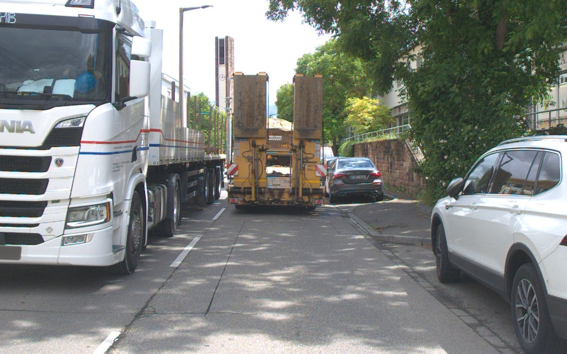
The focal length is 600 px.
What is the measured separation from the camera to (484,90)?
1251 cm

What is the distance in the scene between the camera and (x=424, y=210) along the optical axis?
14.1m

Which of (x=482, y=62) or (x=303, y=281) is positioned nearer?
(x=303, y=281)

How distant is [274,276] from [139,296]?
1889 millimetres

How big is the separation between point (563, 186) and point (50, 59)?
283 inches

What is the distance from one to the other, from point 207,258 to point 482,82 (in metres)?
7.30

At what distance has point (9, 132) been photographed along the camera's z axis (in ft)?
21.9

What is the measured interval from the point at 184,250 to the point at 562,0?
7984mm

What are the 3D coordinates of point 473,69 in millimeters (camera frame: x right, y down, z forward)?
(4106, -2220, 12857)

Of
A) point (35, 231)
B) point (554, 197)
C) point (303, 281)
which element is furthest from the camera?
point (303, 281)

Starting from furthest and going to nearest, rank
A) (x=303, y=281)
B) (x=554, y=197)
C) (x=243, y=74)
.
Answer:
(x=243, y=74), (x=303, y=281), (x=554, y=197)

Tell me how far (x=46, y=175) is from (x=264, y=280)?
2833mm

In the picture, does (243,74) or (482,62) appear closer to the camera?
(482,62)

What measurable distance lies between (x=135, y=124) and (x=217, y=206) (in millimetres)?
10659

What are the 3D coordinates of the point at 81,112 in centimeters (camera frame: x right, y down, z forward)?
(-226, -68, 674)

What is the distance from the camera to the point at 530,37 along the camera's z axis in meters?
10.8

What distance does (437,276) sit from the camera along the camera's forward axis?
7905 mm

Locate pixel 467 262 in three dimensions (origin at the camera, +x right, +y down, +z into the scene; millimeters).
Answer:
(1961, 872, 6400)

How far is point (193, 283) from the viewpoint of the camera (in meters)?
7.33

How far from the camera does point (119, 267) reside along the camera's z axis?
786cm

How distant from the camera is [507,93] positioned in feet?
39.2

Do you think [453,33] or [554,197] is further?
[453,33]

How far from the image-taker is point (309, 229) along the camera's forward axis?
12.7 m
